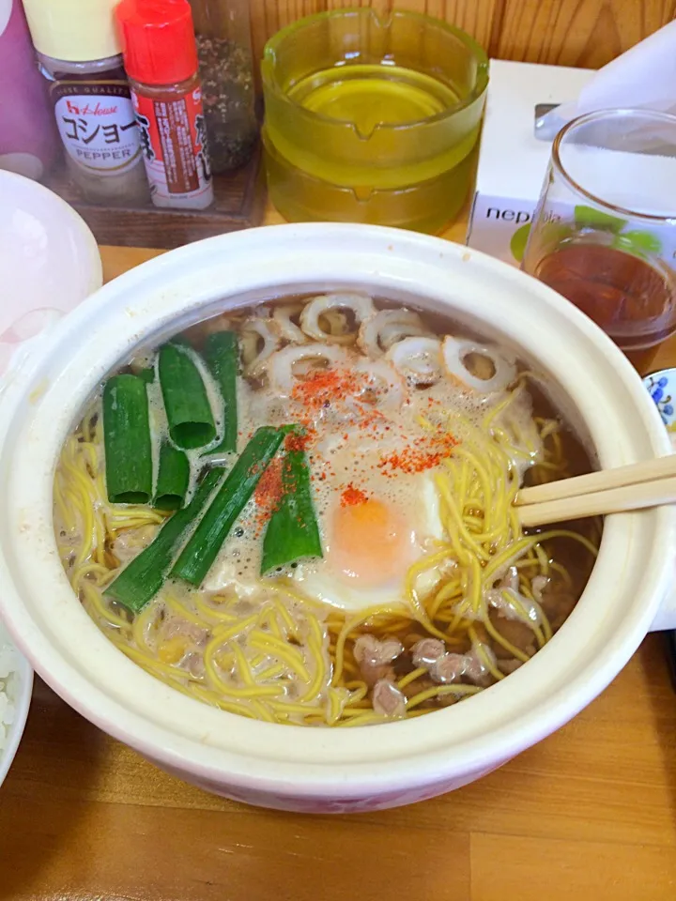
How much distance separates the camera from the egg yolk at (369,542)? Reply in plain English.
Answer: I'd say 0.370 m.
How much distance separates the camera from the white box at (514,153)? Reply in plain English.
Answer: I'd say 0.458 m.
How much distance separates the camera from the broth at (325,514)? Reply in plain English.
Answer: I'd say 0.377 m.
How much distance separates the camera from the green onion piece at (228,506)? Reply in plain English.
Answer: I'd say 0.365 m.
